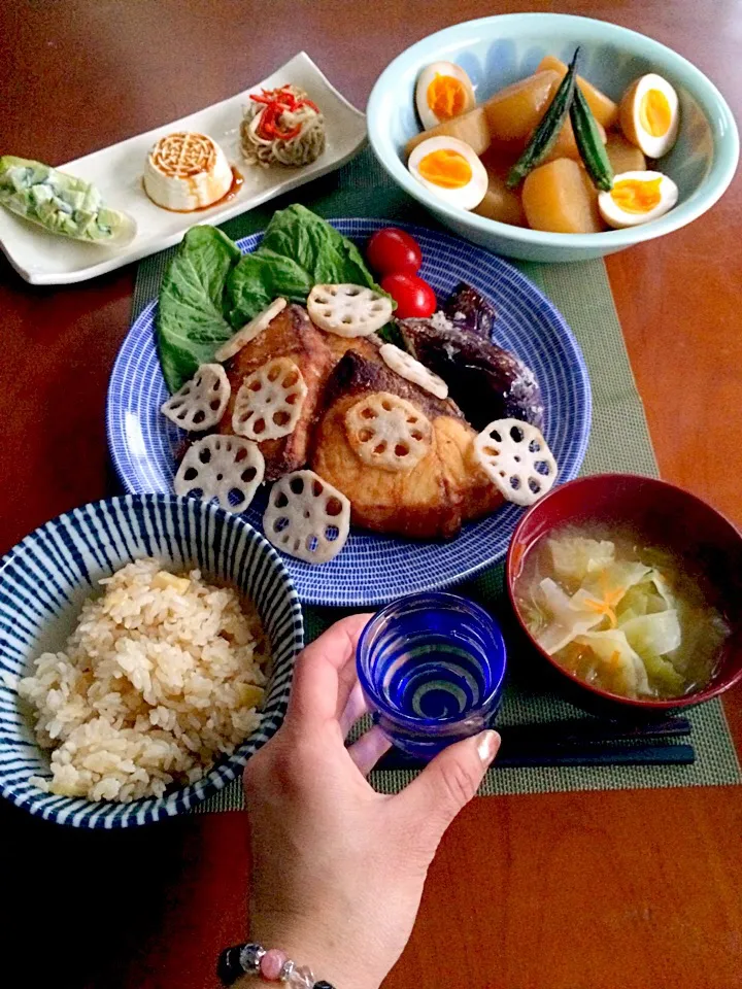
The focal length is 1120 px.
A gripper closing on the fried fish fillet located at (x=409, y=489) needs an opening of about 7 centimetres.
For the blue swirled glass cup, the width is 6 centimetres.
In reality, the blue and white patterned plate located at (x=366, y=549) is 25 centimetres wide.
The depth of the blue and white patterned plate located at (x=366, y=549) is 55 centimetres.
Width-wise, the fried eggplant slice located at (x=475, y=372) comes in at 4 centimetres.
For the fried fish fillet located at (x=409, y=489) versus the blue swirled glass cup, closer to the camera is the blue swirled glass cup.
